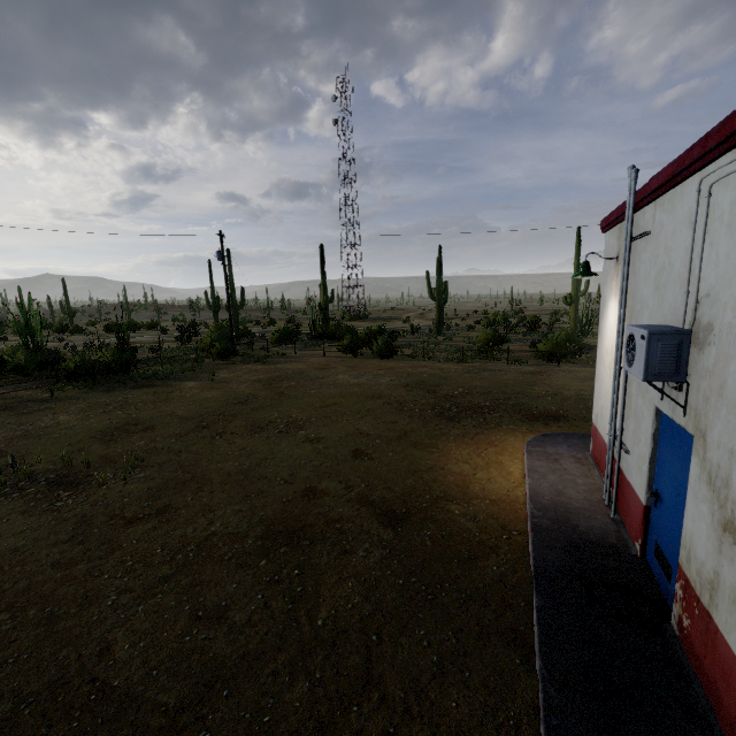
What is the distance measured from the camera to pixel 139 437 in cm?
1072

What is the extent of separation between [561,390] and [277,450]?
10.6 metres

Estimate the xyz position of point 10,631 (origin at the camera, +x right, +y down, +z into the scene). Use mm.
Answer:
(-4200, 3104, 4328)

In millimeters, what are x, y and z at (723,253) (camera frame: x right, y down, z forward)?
(3132, -1007, 3238)

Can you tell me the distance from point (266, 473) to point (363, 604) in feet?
14.1

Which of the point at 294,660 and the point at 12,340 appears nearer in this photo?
the point at 294,660

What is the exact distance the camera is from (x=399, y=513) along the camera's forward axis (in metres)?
6.41

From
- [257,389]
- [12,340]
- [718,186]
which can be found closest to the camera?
[718,186]

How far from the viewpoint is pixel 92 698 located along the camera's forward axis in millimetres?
3539

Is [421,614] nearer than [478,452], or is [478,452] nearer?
[421,614]

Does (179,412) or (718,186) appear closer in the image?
(718,186)

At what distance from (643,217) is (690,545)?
434cm

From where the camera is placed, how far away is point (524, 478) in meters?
7.55

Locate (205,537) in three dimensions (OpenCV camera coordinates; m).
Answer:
(-2.64, 2.75, 5.97)

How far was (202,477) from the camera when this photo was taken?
8094 mm

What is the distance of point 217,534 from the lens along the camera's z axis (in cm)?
603

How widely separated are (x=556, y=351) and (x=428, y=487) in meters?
15.5

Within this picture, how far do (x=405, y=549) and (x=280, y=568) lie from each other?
184 centimetres

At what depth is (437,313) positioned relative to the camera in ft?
131

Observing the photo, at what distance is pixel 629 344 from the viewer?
4480mm

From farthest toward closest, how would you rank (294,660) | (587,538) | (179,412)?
(179,412), (587,538), (294,660)

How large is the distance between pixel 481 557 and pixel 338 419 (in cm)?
679

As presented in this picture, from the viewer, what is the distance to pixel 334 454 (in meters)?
8.94
